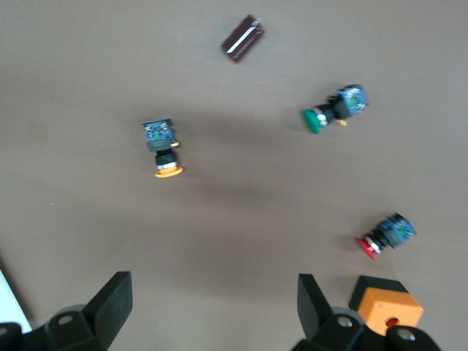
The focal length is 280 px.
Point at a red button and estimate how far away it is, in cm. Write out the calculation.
Location: (385, 235)
Edges: (363, 250), (409, 221)
Size in the image = sqrt((409 - 363)**2 + (250 - 221)**2) = 54 px
Physical size ~ 8.0 cm
Depth = focal length * physical size / size in the image = 280 * 8.0 / 54 = 41.5 cm
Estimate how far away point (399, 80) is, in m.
0.384
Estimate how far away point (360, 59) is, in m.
0.375
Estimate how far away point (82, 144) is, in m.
0.415
